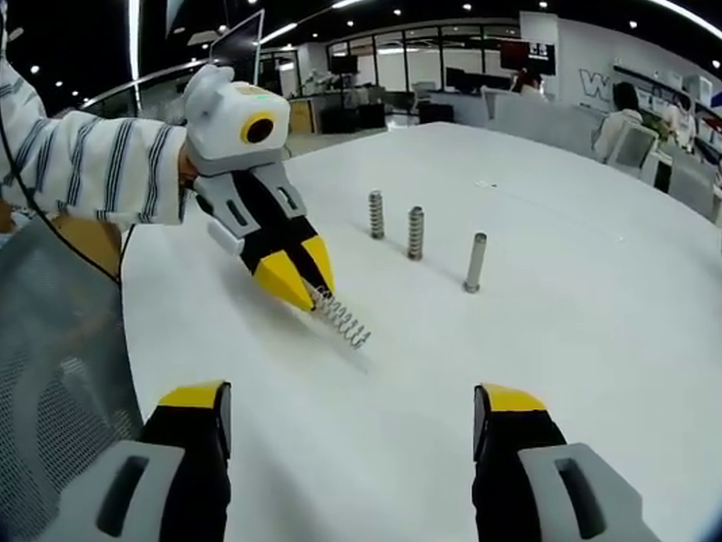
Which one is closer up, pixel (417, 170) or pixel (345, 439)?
pixel (345, 439)
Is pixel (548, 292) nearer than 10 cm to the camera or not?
No
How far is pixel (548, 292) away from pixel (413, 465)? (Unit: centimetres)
21.4
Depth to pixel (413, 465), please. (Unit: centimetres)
14.4
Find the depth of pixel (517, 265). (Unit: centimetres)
28.7
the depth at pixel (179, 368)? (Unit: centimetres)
20.4
